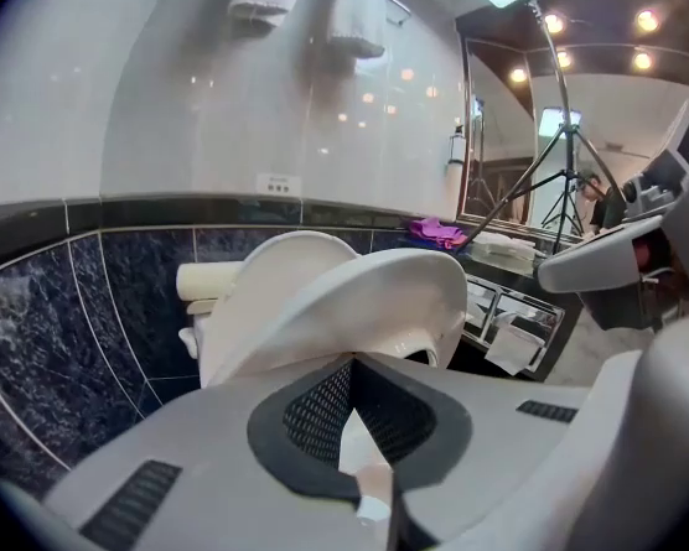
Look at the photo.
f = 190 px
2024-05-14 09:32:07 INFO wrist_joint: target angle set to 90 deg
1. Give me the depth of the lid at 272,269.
254 millimetres
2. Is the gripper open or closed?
It's hard to tell from this view
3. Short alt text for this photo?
Robot's view of a toilet in a tiled bathroom
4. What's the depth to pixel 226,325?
227 millimetres
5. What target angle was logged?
The wrist joint's target angle was set to 90 degrees.
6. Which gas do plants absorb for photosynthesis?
Carbon dioxide
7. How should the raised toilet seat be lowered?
Grip it by the edge and lower it slowly so it doesn't slam.
